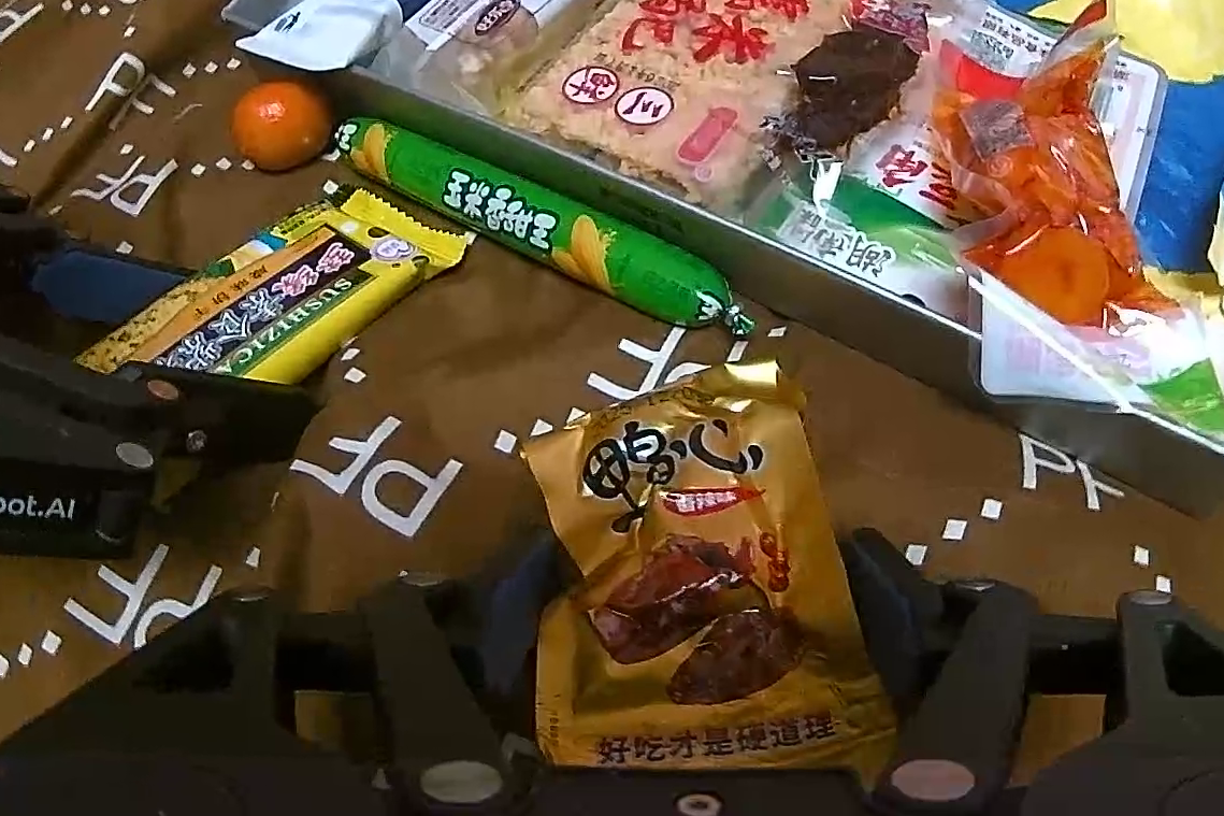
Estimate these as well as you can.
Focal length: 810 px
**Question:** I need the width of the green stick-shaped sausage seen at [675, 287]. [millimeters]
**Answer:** approx. 17 mm

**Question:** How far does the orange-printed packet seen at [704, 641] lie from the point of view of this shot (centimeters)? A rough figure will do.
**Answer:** approx. 13 cm

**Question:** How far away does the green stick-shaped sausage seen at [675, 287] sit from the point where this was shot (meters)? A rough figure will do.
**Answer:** approx. 0.19 m

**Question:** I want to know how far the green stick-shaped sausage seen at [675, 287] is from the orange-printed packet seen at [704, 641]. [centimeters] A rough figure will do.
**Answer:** approx. 9 cm

